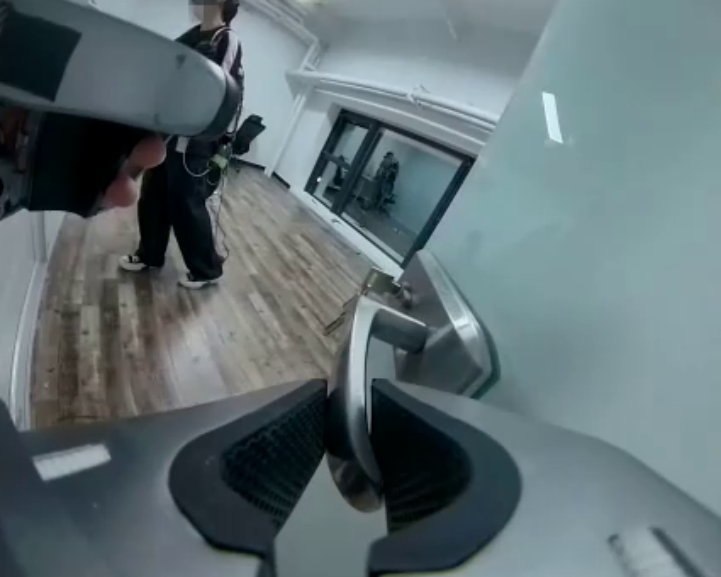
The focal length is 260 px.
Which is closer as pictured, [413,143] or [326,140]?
[413,143]

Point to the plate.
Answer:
(452,328)

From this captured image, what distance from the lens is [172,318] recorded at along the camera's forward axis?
1.103 meters

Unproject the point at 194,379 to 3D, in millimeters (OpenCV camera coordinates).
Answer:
(-706, 404, 965)

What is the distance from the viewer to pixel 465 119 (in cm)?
199.6

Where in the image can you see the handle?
(357, 345)

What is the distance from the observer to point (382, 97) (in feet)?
8.148

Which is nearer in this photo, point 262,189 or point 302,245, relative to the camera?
point 302,245

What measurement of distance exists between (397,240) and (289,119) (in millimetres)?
2452

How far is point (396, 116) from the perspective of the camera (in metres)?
2.560

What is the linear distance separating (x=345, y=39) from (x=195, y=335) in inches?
161.65

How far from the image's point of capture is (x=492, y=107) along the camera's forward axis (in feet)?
6.433

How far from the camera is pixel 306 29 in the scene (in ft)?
8.084

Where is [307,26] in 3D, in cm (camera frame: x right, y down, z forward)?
(-73.8, -366.8, 248.1)

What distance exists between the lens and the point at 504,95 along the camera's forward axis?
187.7cm

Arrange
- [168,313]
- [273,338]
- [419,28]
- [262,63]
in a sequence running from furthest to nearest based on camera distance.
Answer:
[262,63], [419,28], [273,338], [168,313]

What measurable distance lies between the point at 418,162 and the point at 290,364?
2668 mm

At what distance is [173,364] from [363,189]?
3013 mm

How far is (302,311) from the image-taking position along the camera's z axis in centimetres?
170.8
